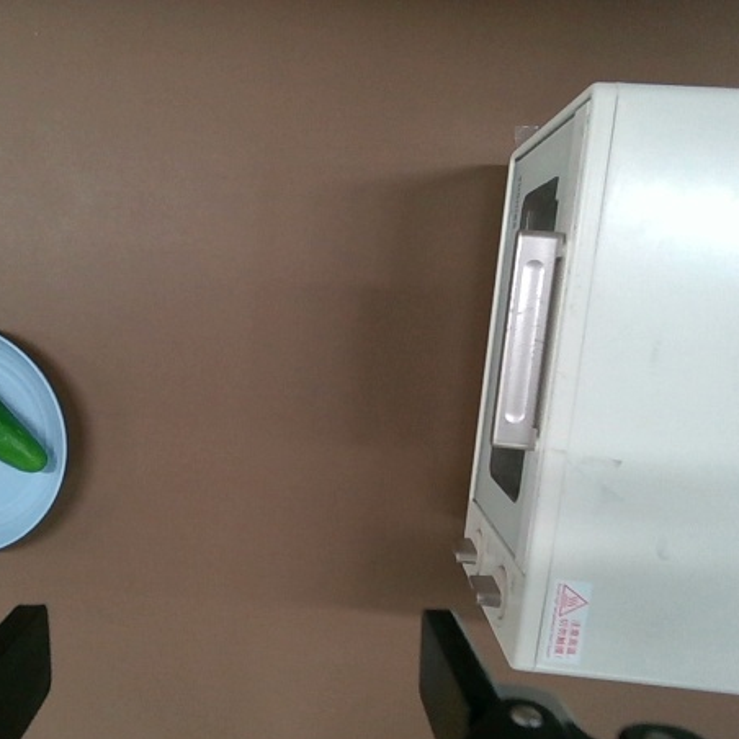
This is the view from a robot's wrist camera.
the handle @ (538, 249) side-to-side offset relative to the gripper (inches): 6 right
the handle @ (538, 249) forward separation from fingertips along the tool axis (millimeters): 238
